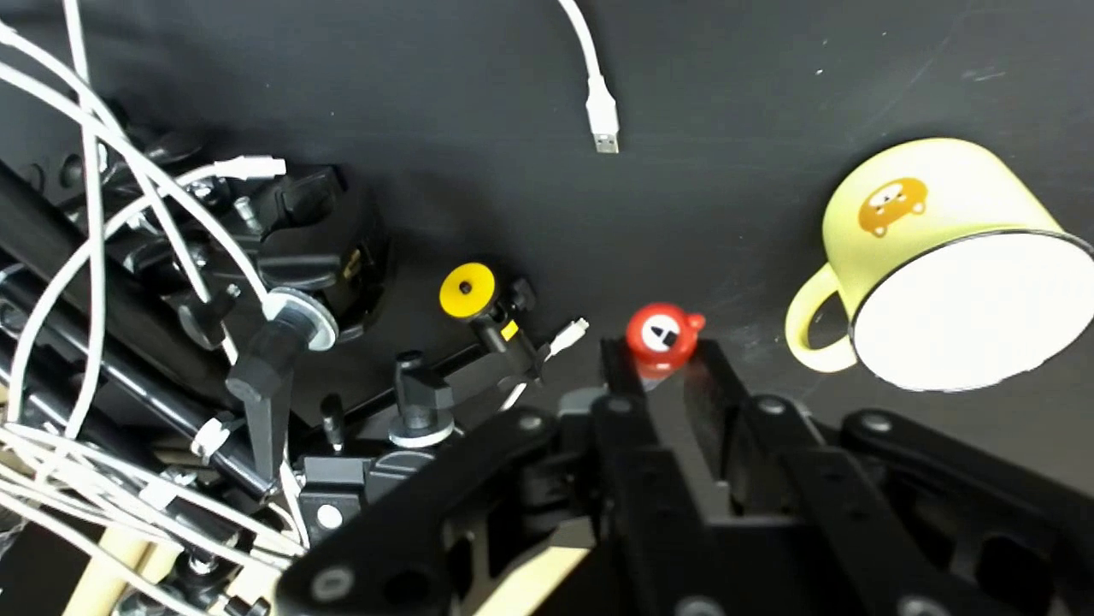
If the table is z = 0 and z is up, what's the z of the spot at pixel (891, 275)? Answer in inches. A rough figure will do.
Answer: 3 inches
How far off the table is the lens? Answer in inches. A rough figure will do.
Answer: 11 inches
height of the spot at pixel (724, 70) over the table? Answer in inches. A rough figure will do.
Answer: 0 inches
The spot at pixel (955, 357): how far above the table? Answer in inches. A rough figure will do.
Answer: 3 inches
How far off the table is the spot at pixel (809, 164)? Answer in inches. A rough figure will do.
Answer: 0 inches
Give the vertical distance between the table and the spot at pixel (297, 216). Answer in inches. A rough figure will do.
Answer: 2 inches
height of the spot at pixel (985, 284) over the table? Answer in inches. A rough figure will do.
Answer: 3 inches
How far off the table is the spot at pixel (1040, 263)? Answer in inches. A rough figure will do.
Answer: 3 inches
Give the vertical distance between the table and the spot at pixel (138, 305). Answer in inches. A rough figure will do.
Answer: 3 inches
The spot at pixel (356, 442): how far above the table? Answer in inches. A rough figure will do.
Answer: 4 inches
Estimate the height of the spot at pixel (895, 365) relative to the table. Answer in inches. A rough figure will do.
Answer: 4 inches
